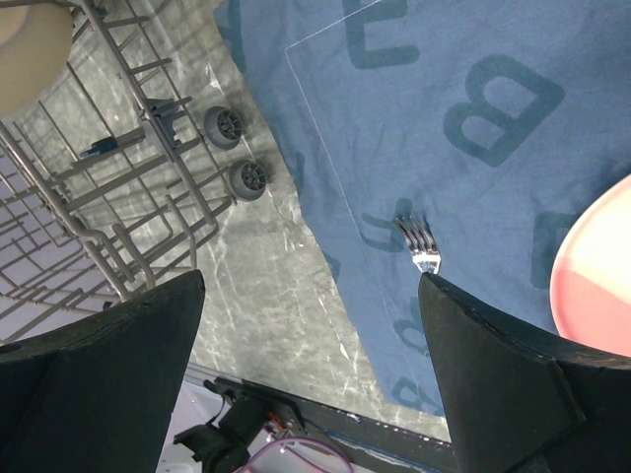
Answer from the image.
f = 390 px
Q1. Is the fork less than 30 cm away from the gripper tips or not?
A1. Yes

